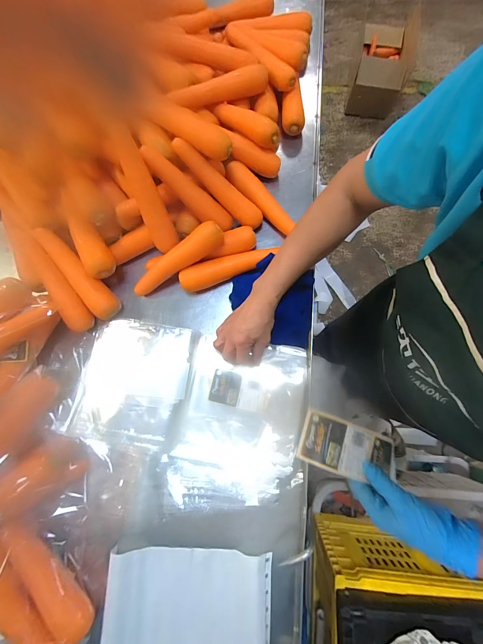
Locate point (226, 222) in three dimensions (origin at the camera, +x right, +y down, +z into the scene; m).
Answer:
(-0.026, -0.196, 0.522)

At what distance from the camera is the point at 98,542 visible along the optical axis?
18.52 inches

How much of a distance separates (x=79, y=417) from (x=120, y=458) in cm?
9.6

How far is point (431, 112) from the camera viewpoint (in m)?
0.22

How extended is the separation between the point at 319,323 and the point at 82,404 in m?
1.05

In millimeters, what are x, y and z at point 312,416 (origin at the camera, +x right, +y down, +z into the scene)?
(98, 126, 371)

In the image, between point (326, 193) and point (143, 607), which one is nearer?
point (326, 193)

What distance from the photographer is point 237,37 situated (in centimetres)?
56.0

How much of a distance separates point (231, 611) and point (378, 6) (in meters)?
2.72

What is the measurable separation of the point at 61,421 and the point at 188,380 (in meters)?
0.21

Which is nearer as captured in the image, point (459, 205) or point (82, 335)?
point (459, 205)

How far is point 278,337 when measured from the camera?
18.72 inches

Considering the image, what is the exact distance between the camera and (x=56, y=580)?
1.474 ft

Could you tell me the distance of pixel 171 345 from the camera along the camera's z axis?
49.1 cm

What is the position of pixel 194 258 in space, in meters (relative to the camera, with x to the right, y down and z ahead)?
(-0.083, -0.116, 0.490)

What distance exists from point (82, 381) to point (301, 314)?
0.41 m

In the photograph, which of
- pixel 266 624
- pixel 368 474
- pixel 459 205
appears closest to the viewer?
pixel 459 205

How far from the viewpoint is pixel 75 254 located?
501mm

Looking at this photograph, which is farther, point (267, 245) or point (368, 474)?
point (267, 245)

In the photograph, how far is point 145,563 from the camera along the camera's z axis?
464 mm

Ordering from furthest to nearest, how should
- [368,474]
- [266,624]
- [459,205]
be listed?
[266,624] > [368,474] > [459,205]

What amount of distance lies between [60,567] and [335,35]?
2436 millimetres

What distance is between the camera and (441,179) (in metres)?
0.22
